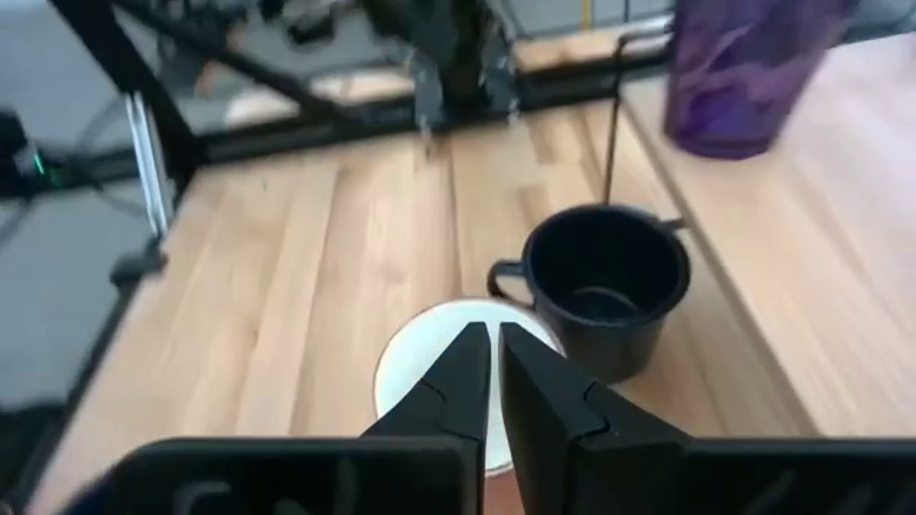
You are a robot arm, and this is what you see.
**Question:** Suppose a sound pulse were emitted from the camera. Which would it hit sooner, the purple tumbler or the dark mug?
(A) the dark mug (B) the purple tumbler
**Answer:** B

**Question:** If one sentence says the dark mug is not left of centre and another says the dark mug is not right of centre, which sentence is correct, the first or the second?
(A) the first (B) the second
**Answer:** A

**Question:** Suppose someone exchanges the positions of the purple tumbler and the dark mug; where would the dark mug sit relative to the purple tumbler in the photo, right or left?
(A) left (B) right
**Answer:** B

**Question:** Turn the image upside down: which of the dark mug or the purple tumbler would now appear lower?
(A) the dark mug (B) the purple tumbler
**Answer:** B

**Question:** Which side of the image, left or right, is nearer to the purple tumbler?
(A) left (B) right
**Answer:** B

